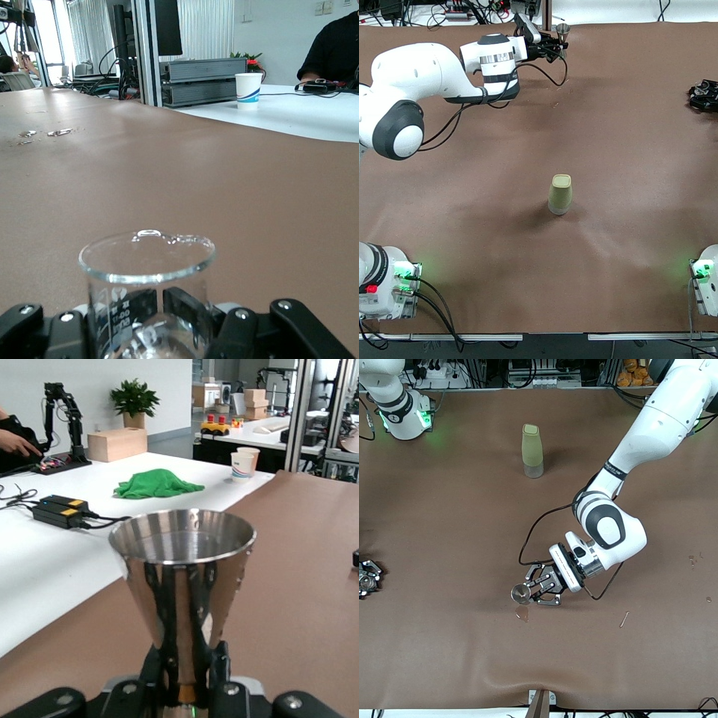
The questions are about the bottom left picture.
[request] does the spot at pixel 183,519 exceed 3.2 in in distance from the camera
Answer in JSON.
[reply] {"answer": true}
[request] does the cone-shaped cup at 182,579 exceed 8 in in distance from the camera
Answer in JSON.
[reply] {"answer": false}
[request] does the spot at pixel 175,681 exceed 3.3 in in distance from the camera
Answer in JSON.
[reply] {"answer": true}
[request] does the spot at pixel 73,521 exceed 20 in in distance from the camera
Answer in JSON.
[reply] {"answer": true}
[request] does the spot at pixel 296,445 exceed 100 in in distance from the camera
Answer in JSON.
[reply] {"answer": false}
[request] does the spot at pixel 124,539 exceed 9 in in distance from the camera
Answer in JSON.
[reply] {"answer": false}
